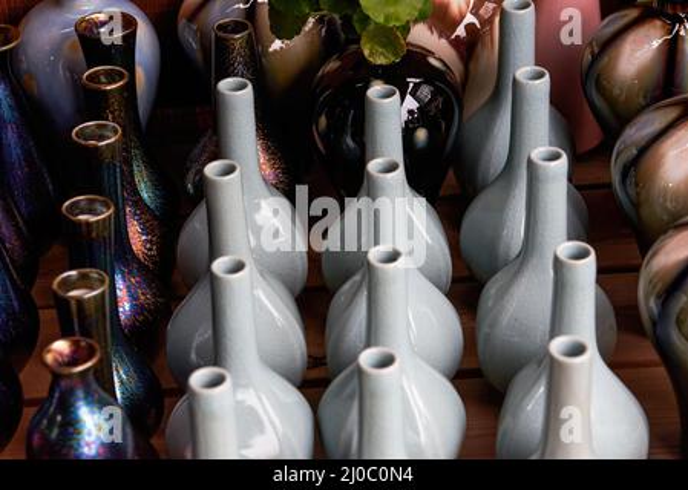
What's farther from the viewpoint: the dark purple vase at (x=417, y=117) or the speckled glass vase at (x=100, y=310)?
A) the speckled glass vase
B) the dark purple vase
B
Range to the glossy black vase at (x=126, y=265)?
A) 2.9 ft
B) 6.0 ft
B
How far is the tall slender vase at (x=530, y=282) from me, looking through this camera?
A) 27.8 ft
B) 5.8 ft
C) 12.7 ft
B
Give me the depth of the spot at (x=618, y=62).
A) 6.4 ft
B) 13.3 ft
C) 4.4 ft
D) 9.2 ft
A
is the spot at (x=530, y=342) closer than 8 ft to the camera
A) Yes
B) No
A
